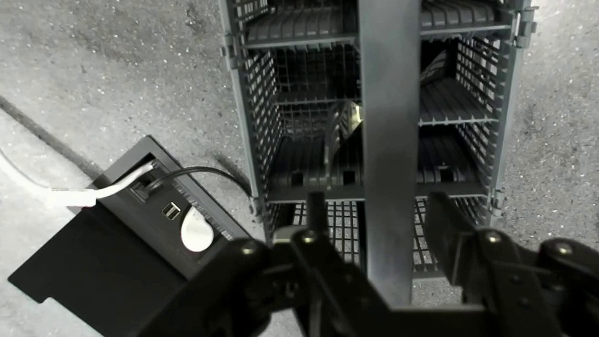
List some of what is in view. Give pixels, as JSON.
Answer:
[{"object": "partly hidden metal utensil", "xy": [355, 116]}]

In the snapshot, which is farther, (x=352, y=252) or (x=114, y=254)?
(x=114, y=254)

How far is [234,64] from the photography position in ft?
0.697

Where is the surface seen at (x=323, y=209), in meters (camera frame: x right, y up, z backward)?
(0.009, -0.015, -0.149)

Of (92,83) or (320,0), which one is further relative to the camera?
(92,83)

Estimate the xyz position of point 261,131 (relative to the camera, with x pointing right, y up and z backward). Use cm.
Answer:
(-2.5, 2.4, -25.7)

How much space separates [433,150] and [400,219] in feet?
0.548

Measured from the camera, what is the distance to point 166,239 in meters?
0.433

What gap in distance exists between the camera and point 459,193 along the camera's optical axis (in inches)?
9.84

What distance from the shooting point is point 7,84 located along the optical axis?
0.365 meters

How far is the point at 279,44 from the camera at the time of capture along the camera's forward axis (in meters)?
0.221

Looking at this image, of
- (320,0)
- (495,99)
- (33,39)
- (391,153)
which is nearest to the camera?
(391,153)

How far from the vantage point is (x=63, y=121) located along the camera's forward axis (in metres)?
0.374

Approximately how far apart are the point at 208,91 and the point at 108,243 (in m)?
0.206

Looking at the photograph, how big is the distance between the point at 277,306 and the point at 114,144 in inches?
12.48

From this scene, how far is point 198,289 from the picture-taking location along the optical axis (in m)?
0.100

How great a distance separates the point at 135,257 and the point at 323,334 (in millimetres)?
390

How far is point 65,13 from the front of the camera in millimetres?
331
